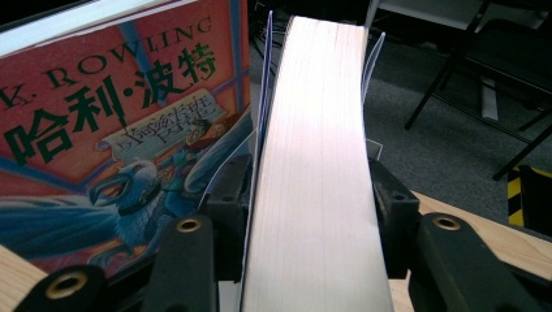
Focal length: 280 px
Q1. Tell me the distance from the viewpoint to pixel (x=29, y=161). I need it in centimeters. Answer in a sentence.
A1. Pixel (x=29, y=161) appears at a camera distance of 12.5 cm.

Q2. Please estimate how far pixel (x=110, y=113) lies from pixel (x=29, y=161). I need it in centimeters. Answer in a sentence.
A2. The segment joining pixel (x=110, y=113) and pixel (x=29, y=161) has a length of 4.0 cm.

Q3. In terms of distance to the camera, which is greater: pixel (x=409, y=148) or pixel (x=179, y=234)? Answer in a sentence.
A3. When pixel (x=409, y=148) and pixel (x=179, y=234) are compared by camera distance, the farther is pixel (x=409, y=148).

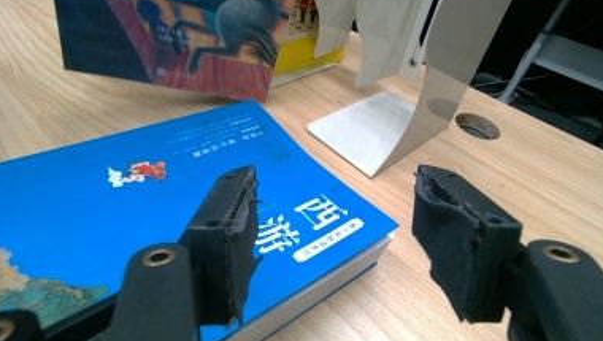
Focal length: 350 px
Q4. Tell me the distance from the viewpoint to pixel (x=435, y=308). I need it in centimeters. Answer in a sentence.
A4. Pixel (x=435, y=308) appears at a camera distance of 21.2 cm.

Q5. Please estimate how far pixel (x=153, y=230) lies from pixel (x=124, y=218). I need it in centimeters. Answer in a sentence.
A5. The segment joining pixel (x=153, y=230) and pixel (x=124, y=218) has a length of 1.9 cm.

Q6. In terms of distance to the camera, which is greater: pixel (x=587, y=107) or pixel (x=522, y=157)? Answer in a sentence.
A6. When pixel (x=587, y=107) and pixel (x=522, y=157) are compared by camera distance, the farther is pixel (x=587, y=107).

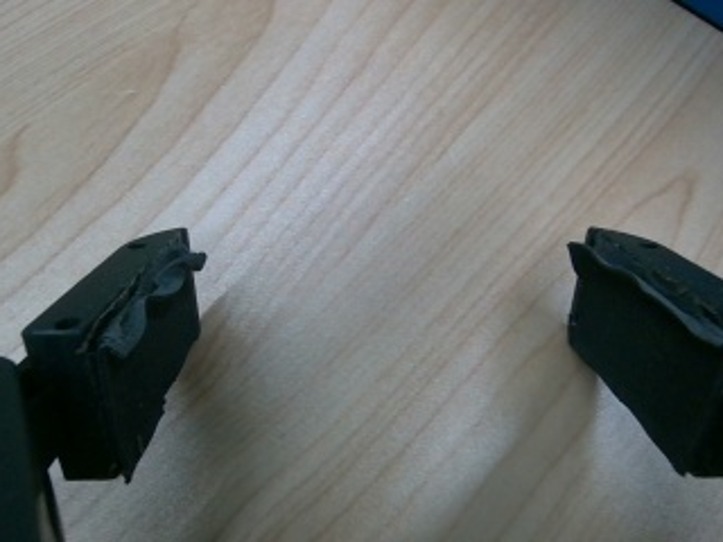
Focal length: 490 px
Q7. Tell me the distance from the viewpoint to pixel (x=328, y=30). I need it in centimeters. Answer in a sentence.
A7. Pixel (x=328, y=30) appears at a camera distance of 13.7 cm.

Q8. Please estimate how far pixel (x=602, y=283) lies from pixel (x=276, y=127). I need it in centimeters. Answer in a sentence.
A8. The segment joining pixel (x=602, y=283) and pixel (x=276, y=127) has a length of 8.2 cm.

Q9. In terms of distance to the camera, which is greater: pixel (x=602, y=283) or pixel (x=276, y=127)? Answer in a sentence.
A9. When pixel (x=602, y=283) and pixel (x=276, y=127) are compared by camera distance, the farther is pixel (x=276, y=127).

